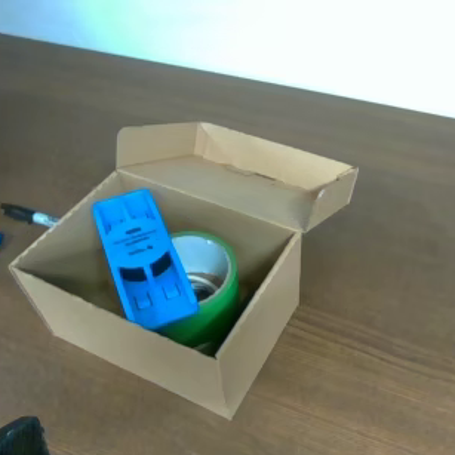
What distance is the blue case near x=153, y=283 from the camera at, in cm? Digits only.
37.5

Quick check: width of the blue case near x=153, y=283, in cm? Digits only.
5.0

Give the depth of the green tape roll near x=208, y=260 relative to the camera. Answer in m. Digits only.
0.431

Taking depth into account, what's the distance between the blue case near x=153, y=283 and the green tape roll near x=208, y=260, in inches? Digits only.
2.7

